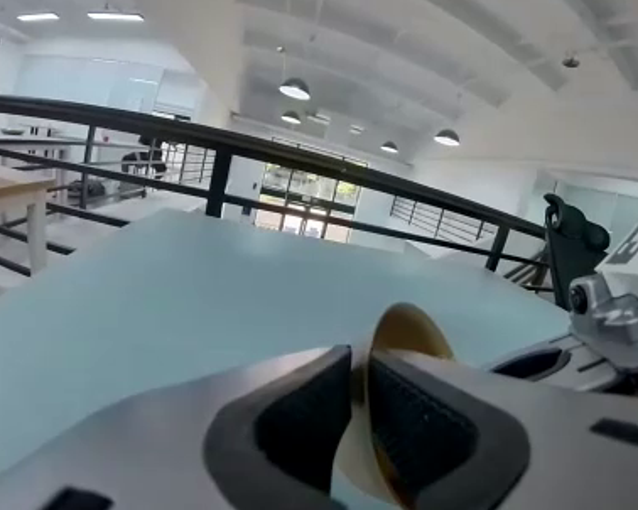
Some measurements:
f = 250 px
Quick one: depth of the black railing at (218, 183)? Round it.

0.9 meters

Quick one: depth of the point at (314, 92)? Round it.

5.5 meters

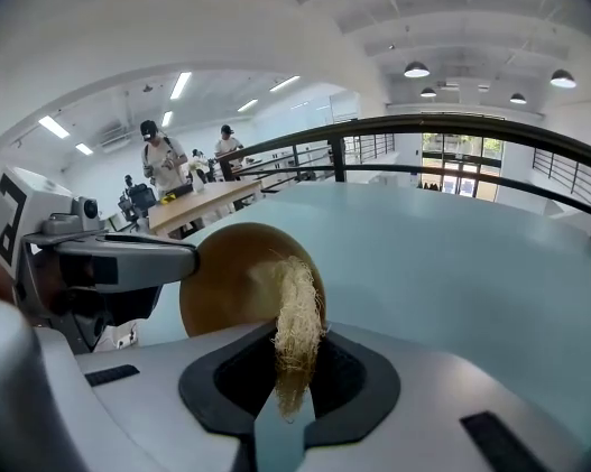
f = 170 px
Quick one: depth of the point at (358, 206)? Round it.

0.5 meters

Quick one: depth of the point at (434, 268)? Round it.

0.2 meters

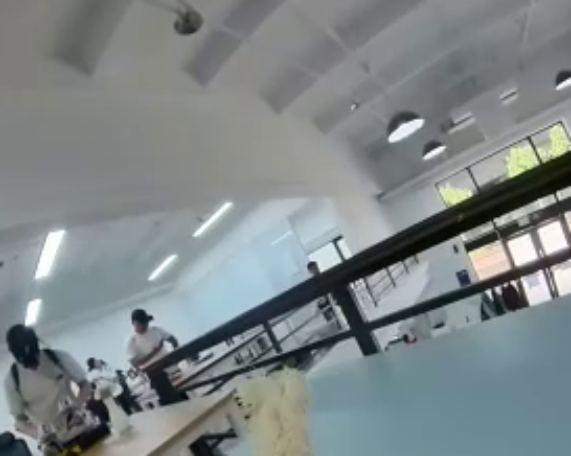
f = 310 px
Quick one: depth of the point at (337, 415)? Round it.

0.5 meters

Quick one: depth of the point at (329, 396)? Round it.

0.6 meters

